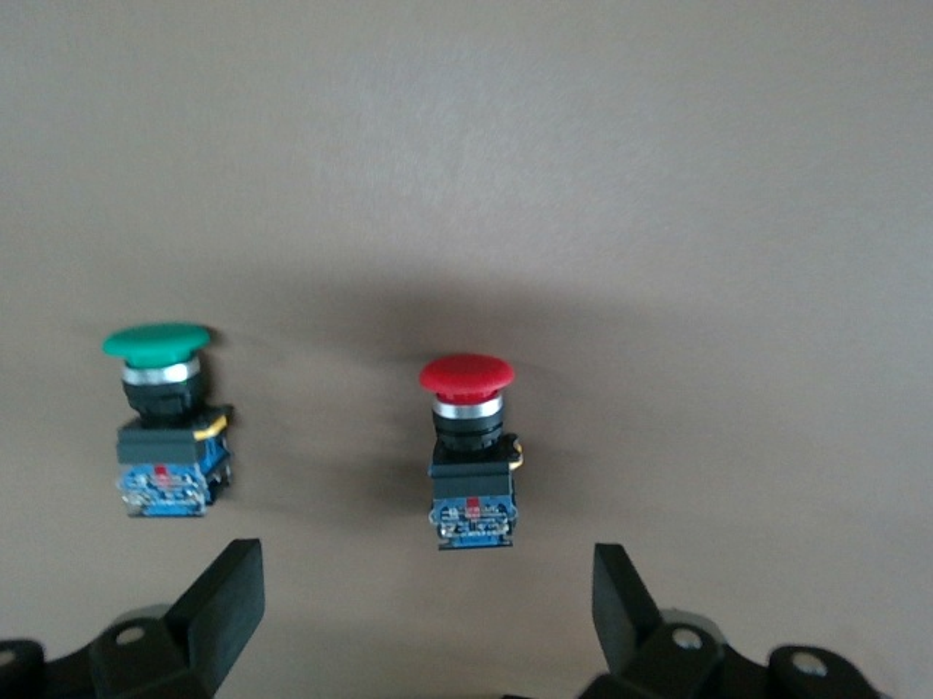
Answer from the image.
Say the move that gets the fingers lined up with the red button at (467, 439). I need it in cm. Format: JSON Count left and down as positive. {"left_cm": -1.0, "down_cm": -1.7}
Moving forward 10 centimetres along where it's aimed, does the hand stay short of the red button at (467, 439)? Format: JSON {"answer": false}
